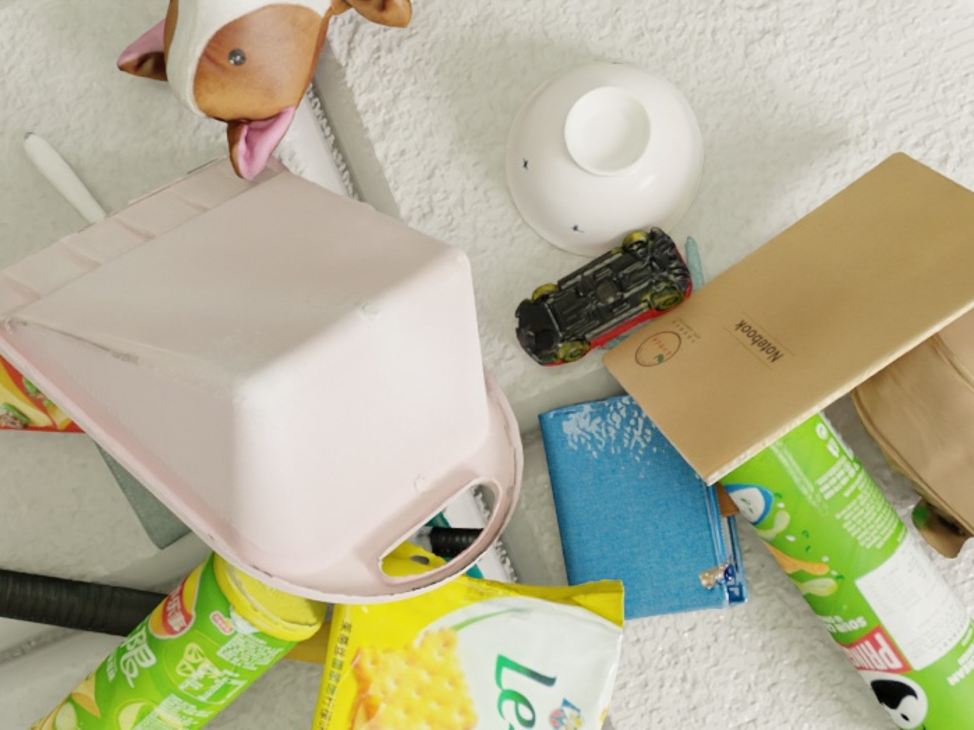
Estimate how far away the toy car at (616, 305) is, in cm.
75.4
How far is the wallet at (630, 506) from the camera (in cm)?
75.2
